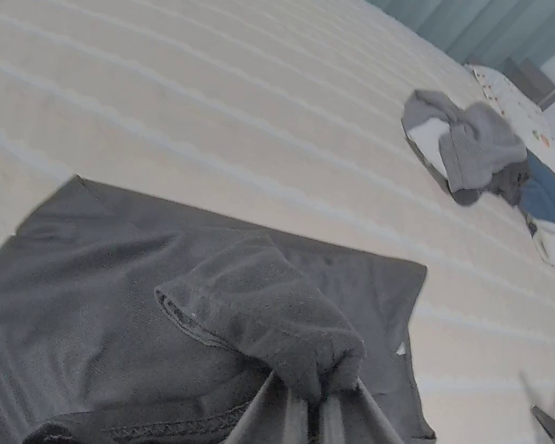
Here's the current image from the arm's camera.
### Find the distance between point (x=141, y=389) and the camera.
about 139 millimetres

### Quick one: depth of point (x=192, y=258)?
about 181 millimetres

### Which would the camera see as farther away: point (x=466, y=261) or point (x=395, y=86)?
point (x=395, y=86)

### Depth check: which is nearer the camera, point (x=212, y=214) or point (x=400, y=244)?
point (x=212, y=214)

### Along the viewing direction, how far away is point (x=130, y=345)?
about 149 millimetres

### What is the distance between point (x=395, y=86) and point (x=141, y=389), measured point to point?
about 613 millimetres

